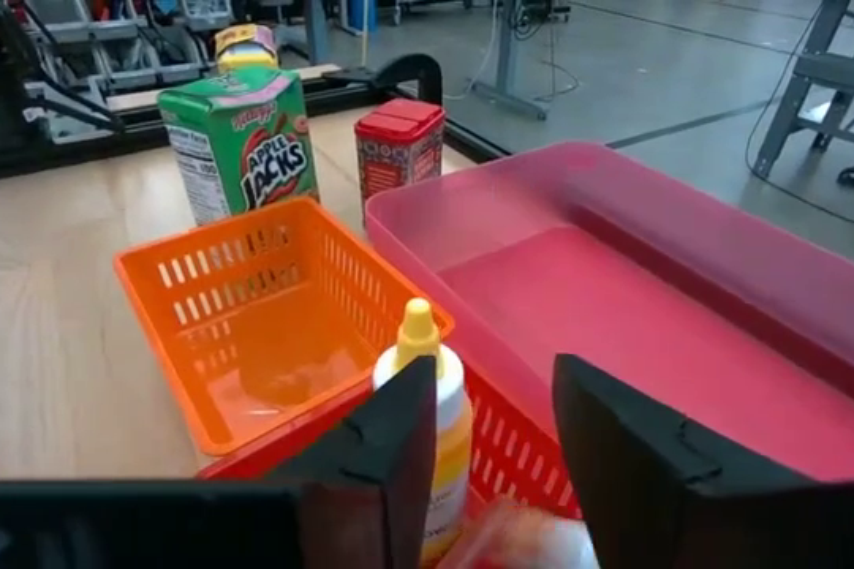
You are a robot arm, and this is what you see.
(1) Would a person facing the camera need to reach to their right to get the orange bin near column 268, row 297?
Solution: yes
(2) Which thirds line would the orange bin near column 268, row 297 have to cross the centre of the frame to reach: right or left?
Solution: right
